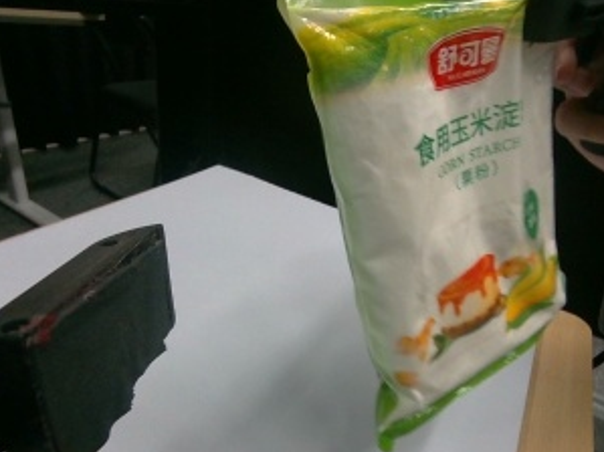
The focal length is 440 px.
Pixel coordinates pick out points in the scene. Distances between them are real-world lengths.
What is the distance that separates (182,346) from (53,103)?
7.531 feet

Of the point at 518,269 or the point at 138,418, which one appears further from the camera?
the point at 138,418

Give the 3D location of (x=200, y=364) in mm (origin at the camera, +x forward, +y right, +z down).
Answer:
(346, -77, 107)

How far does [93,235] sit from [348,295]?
28.1 cm

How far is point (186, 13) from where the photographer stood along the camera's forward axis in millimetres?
1313

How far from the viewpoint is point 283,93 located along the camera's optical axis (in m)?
1.046

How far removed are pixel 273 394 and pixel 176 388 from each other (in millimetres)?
70

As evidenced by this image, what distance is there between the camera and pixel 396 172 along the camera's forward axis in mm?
156

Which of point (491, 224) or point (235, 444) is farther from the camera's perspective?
point (235, 444)

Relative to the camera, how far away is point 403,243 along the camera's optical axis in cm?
16.4

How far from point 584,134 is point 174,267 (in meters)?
0.376

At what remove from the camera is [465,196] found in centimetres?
17.4

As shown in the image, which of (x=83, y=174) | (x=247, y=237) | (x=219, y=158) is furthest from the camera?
(x=83, y=174)

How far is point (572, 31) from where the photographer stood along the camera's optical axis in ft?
0.557

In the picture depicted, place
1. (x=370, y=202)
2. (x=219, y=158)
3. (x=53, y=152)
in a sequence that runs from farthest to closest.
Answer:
1. (x=53, y=152)
2. (x=219, y=158)
3. (x=370, y=202)

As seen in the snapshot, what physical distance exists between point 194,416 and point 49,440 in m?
0.269

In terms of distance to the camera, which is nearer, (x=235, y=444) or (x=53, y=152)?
(x=235, y=444)

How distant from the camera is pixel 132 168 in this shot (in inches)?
90.23

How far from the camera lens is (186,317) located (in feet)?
1.290

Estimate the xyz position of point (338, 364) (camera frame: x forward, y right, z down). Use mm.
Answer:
(361, 31, 115)

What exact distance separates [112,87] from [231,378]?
186.8cm

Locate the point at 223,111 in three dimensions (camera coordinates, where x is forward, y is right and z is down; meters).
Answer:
(1.264, -0.219, -0.323)

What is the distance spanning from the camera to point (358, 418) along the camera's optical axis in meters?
0.314
